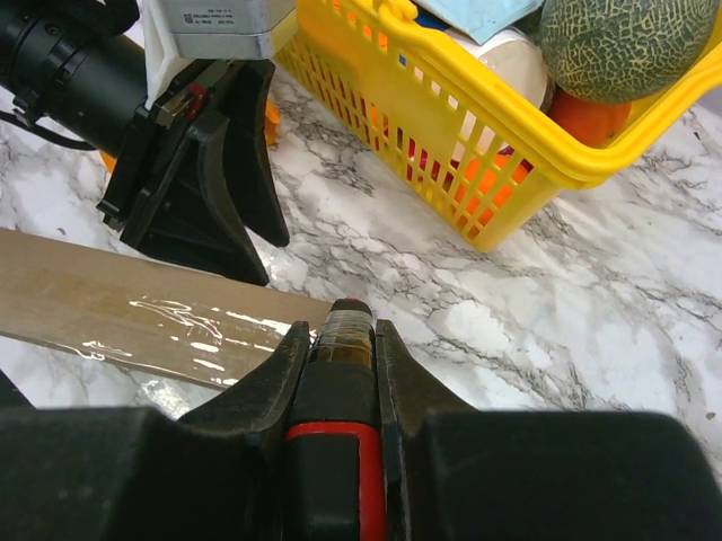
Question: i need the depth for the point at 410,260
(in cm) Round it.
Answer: 45

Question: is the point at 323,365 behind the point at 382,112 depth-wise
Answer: no

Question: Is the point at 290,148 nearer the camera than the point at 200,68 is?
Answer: no

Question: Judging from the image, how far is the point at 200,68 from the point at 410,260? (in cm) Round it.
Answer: 29

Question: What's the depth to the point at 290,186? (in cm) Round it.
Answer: 48

